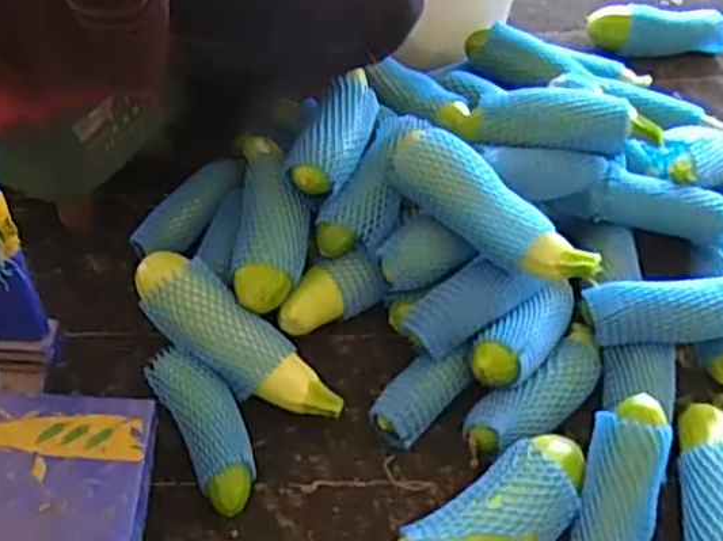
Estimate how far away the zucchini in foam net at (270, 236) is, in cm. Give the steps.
Edges: (275, 142), (260, 314)
Real span ≈ 20.3 cm
Span in pixels = √((275 - 260)² + (314 - 142)²) = 173 px
Focal length ≈ 770 px
Distance = focal length · real span / span in pixels = 770 · 20.3 / 173 = 90.4 cm
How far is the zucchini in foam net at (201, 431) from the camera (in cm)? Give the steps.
Edges: (164, 349), (244, 509)
Real span ≈ 19.0 cm
Span in pixels = √((244 - 164)² + (509 - 349)²) = 179 px
Distance = focal length · real span / span in pixels = 770 · 19.0 / 179 = 81.7 cm
